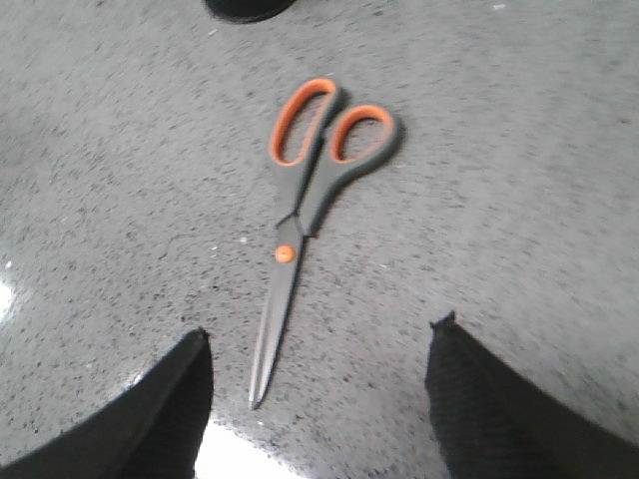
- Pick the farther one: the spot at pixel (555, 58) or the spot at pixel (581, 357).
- The spot at pixel (555, 58)
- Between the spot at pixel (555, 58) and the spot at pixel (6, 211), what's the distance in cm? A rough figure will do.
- 37 centimeters
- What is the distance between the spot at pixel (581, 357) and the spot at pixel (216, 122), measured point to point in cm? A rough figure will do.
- 25 centimeters
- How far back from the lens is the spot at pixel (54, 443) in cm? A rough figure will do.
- 7 centimeters
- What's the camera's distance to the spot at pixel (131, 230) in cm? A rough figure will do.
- 30 centimeters
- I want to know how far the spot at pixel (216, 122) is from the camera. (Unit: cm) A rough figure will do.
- 33 centimeters
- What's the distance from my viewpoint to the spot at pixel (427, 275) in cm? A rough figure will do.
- 26 centimeters
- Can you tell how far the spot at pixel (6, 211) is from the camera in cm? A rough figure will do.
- 33 centimeters
